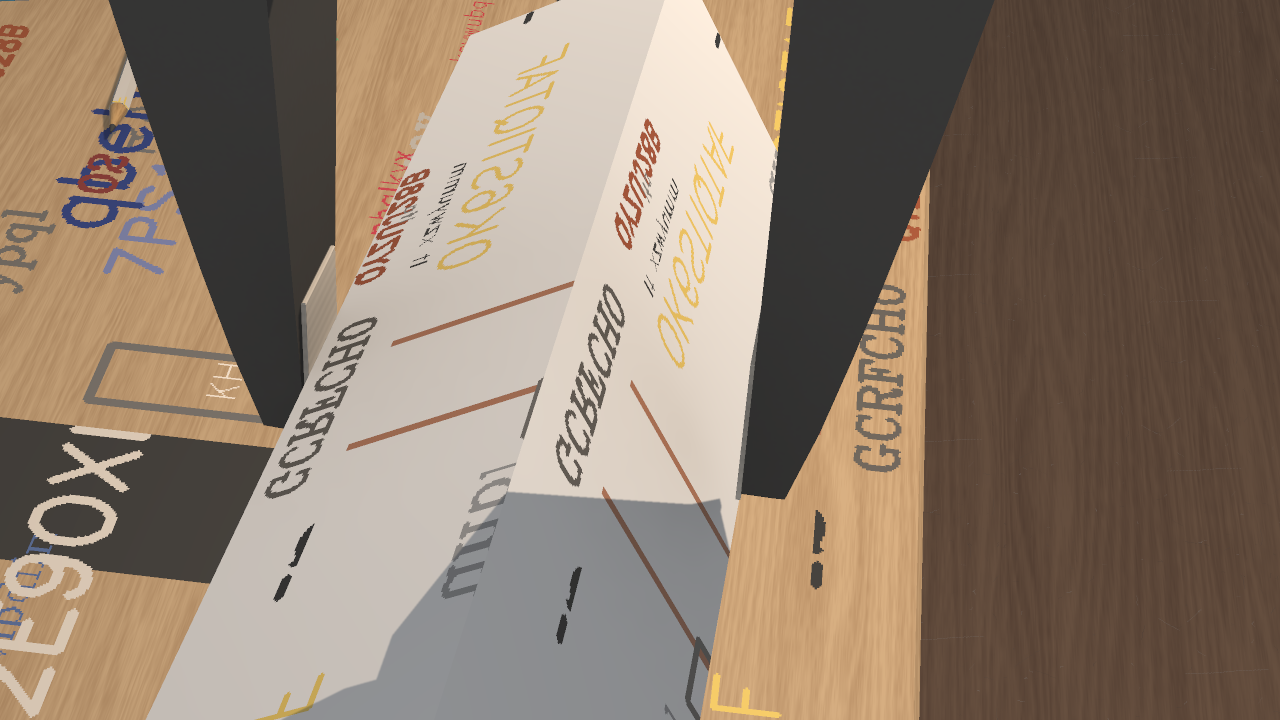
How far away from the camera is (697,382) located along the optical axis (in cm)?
29.3

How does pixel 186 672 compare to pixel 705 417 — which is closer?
pixel 186 672

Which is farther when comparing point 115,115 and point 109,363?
point 115,115

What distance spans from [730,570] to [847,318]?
1.576 ft

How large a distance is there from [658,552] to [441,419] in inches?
1.32

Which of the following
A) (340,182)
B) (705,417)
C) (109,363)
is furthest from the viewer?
(340,182)

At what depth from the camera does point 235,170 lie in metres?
0.254

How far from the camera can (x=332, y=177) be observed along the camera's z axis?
27.8cm

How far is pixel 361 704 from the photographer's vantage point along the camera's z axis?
210 mm

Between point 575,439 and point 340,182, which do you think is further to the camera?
point 340,182

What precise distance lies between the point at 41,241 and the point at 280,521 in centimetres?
62.6

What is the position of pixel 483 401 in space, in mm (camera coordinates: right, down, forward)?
(-18, 5, 250)

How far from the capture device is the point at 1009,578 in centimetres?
168.0

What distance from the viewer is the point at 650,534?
0.863ft

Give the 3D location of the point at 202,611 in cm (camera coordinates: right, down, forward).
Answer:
(-4.9, 2.8, 24.0)

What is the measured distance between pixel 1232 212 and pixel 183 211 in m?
1.891

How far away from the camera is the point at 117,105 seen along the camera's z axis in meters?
0.894

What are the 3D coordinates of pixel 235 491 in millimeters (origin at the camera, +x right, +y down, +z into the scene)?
(-142, 46, 745)

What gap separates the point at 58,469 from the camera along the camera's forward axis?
29.49 inches

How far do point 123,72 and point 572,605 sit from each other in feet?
2.373

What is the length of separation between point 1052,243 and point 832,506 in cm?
129.0

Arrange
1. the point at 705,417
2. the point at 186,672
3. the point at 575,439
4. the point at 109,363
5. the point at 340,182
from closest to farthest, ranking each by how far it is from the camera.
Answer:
1. the point at 186,672
2. the point at 575,439
3. the point at 705,417
4. the point at 109,363
5. the point at 340,182

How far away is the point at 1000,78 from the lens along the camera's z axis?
218.7 cm
